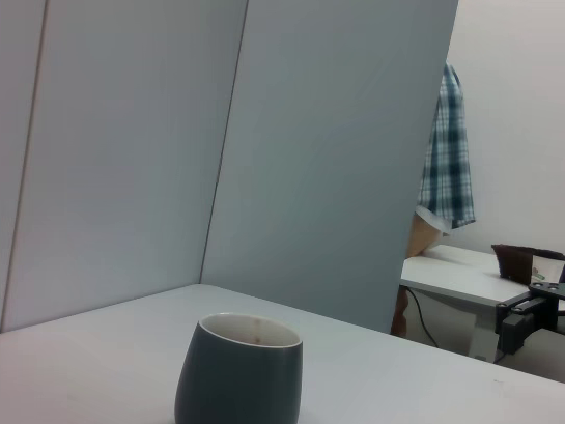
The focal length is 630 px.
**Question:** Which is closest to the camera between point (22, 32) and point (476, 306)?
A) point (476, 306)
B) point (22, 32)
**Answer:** B)

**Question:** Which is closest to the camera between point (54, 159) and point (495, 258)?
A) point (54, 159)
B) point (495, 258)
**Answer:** A)

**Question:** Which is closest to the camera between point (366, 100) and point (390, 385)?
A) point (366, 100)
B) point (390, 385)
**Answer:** B)

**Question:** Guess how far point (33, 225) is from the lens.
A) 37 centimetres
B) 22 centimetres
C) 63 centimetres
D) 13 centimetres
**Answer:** C)

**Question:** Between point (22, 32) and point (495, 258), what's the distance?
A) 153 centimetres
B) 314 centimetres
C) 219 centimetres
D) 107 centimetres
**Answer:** C)

